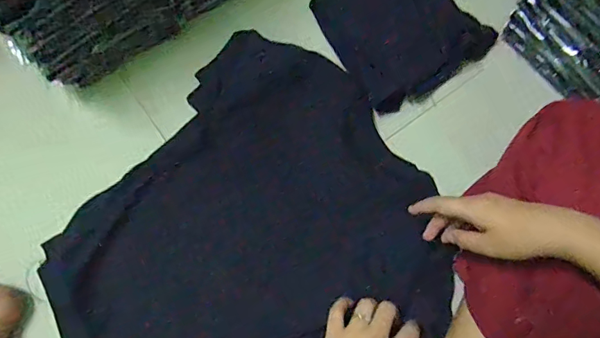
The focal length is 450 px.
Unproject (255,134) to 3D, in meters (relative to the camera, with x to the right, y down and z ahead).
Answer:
(-0.053, -0.043, 0.581)

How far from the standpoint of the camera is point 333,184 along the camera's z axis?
0.56 metres

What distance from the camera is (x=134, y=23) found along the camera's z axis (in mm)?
584

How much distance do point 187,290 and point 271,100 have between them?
0.25 meters

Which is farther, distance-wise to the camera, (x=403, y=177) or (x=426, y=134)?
(x=426, y=134)

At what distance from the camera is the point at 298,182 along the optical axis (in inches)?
22.36

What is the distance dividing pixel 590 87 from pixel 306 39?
0.35m

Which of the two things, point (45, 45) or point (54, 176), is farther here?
point (54, 176)

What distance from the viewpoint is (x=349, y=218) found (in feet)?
1.79

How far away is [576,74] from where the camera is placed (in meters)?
0.52

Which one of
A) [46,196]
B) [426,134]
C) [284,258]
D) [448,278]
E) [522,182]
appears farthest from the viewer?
[426,134]

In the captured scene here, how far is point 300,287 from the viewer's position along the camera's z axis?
54.4 centimetres

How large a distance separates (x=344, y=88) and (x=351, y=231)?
17.5 cm

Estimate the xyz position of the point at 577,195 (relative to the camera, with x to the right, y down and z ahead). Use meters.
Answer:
(0.250, 0.024, 0.375)

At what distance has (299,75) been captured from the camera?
57.0cm

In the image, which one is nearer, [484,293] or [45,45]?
[484,293]

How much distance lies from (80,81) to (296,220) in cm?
31.8

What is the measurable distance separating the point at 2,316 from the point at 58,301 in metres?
0.06

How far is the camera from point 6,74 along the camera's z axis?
2.246 ft

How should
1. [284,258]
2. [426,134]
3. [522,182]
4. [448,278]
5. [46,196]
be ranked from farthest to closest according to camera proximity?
[426,134], [46,196], [284,258], [448,278], [522,182]

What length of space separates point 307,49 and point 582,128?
330mm

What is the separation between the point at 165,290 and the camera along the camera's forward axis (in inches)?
21.20

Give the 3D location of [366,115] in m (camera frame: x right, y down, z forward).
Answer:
(0.084, -0.065, 0.548)
